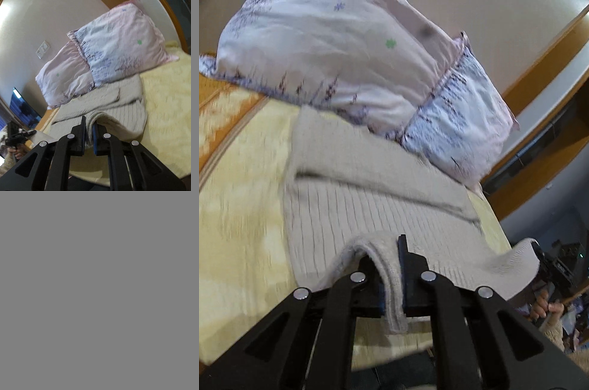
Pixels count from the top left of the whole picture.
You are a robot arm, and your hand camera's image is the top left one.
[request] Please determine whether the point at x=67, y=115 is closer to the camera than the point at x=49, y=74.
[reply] yes
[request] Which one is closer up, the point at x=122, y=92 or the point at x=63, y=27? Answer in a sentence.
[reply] In the comparison between the point at x=122, y=92 and the point at x=63, y=27, the closer to the camera is the point at x=122, y=92.
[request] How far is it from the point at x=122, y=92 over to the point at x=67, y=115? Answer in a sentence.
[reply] The point at x=122, y=92 and the point at x=67, y=115 sit about 31.1 centimetres from each other.
